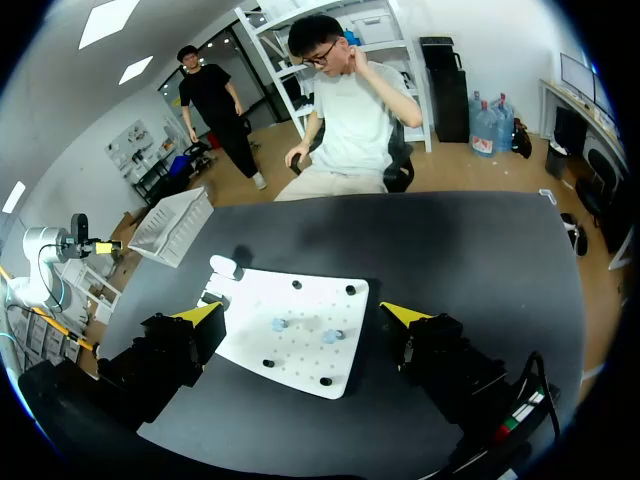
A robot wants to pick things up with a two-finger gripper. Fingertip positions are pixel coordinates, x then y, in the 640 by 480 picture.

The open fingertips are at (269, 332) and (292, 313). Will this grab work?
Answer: No

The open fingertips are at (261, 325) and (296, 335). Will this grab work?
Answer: No

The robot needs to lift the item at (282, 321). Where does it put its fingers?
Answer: [[268, 321], [294, 324]]

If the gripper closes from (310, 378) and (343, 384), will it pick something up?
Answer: Yes

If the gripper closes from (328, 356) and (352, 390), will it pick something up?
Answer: No

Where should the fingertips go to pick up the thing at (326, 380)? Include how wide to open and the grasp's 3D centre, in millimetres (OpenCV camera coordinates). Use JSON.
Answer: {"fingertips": [[315, 365], [337, 399]], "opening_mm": 52, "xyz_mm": [20, 171, 198]}

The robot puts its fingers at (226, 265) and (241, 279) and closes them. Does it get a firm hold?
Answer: No

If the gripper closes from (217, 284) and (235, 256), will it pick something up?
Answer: Yes

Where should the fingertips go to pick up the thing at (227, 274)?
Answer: [[222, 287], [236, 255]]

